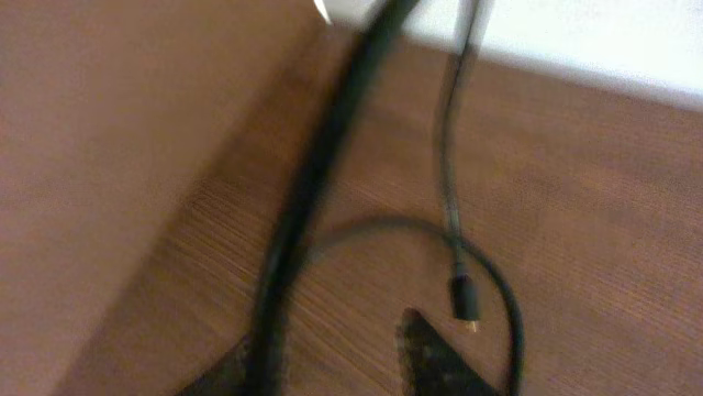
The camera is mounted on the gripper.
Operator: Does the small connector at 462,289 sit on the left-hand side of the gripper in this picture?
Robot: no
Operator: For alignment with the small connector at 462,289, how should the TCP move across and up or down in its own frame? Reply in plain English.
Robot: In the end effector's frame, pointing the fingers straight at the small connector at 462,289 calls for a shift of 71 millimeters right and 80 millimeters down.
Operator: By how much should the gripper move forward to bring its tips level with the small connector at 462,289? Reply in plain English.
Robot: In the gripper's forward direction, the gap from the tips to the small connector at 462,289 measures 108 millimeters.
